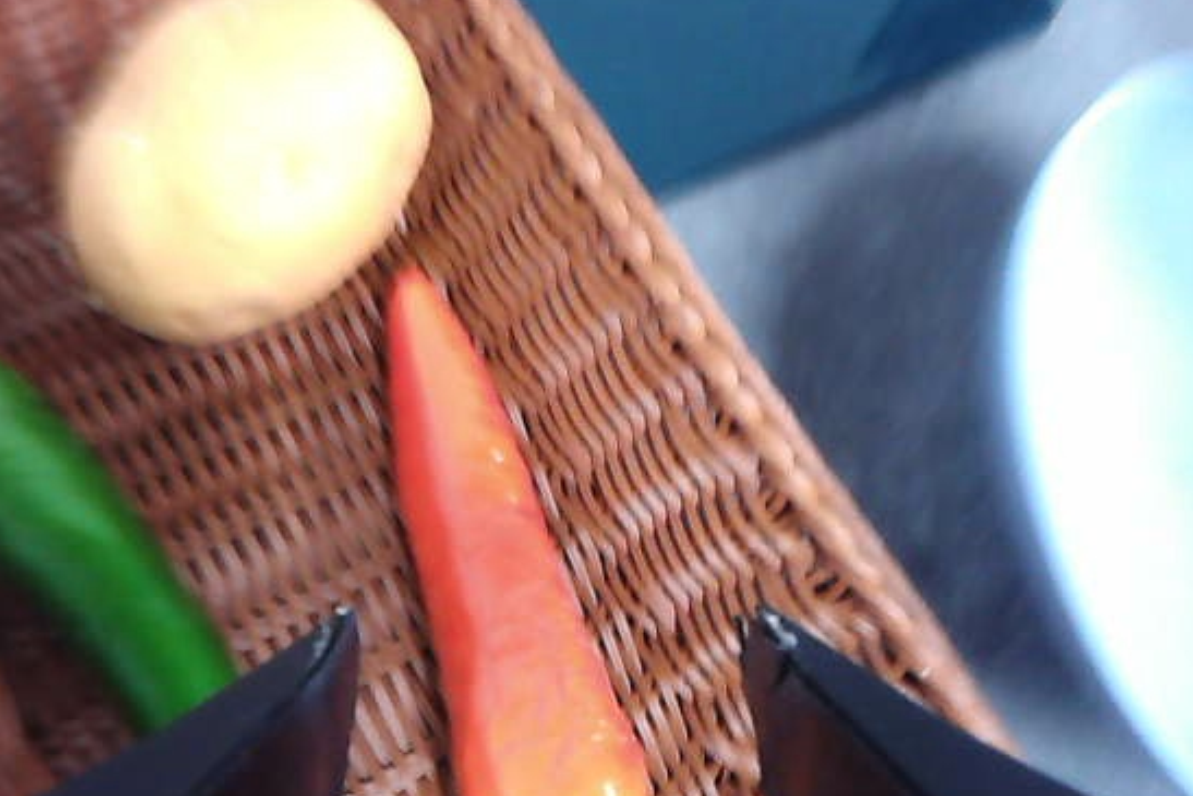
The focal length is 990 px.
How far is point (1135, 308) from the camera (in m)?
0.329
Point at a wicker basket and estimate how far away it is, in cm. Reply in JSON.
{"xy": [696, 507], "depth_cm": 23.0}
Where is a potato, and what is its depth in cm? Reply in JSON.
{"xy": [245, 151], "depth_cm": 20.2}
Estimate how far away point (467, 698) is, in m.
0.203
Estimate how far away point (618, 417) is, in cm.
23.9
